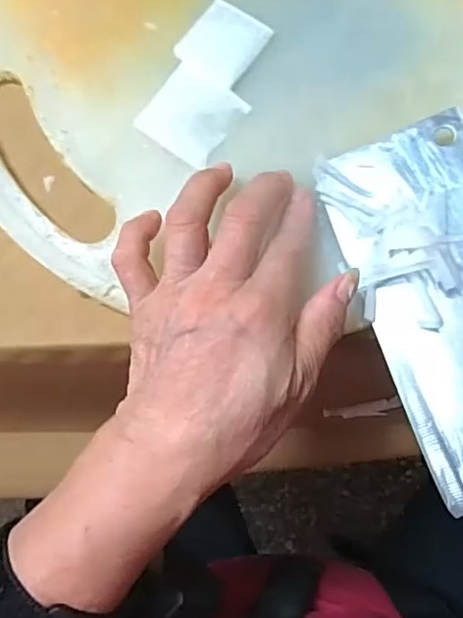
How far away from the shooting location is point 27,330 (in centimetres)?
29.6

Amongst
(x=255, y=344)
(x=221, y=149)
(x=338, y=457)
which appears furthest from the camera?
(x=338, y=457)

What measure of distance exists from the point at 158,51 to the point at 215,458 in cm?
21.7

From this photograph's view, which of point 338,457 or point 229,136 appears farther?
point 338,457

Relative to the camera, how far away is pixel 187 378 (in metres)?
0.23

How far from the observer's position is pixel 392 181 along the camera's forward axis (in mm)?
281

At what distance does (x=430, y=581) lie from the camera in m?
0.38

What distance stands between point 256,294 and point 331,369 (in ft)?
0.54

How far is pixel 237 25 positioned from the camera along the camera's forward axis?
32.4 cm

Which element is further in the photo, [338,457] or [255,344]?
[338,457]

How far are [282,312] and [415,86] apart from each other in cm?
15.5

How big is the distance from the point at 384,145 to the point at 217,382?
0.15m

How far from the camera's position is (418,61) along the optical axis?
31.0 centimetres

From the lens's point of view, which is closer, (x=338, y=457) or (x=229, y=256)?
(x=229, y=256)

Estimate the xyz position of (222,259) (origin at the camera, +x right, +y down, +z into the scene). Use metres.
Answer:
(-0.002, -0.019, 0.249)

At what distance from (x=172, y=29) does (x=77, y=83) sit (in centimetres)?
5.7

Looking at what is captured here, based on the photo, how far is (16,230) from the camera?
303 millimetres

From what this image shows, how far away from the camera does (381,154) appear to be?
0.29 m

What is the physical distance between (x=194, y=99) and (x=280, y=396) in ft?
0.55

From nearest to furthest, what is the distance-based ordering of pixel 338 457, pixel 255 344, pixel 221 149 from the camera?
pixel 255 344 → pixel 221 149 → pixel 338 457

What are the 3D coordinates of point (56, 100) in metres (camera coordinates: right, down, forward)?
(-0.086, -0.104, 0.323)

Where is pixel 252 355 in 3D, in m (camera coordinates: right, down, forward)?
(0.010, 0.020, 0.230)

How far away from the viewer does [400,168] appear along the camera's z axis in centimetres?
28.2
